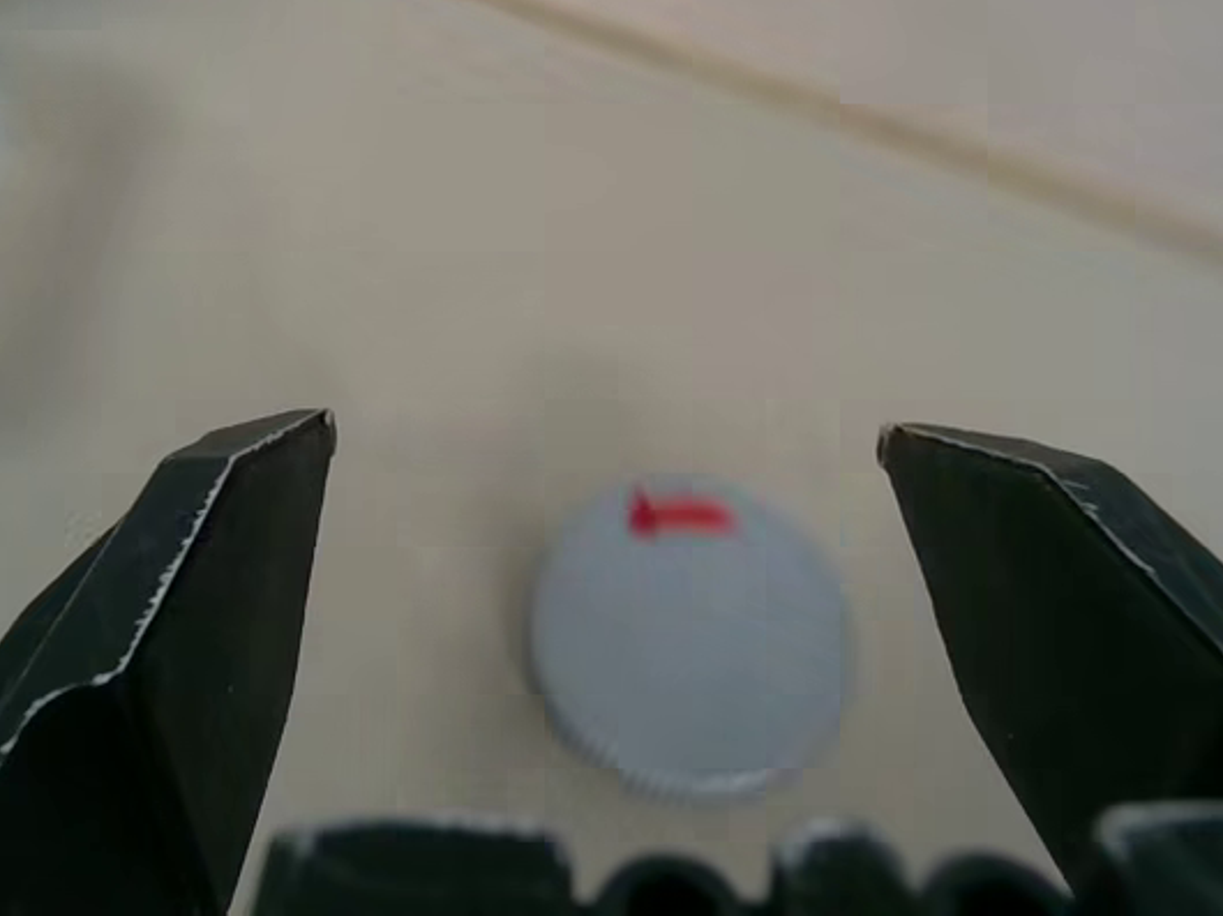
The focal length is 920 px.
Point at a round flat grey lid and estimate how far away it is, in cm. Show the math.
Position in the image: (693, 637)
Edges: (691, 478), (691, 794)
Apparent size = 794 - 478 = 316 px
True size: about 5.4 cm
Depth = focal length * true size / apparent size = 920 * 5.4 / 316 = 15.7 cm
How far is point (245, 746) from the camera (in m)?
0.073
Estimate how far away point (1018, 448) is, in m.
0.081
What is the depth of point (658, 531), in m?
0.164
